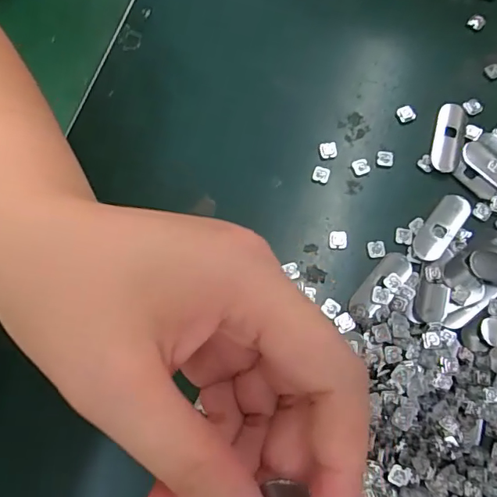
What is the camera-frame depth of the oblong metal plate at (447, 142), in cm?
31.0
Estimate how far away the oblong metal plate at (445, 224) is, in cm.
29.4
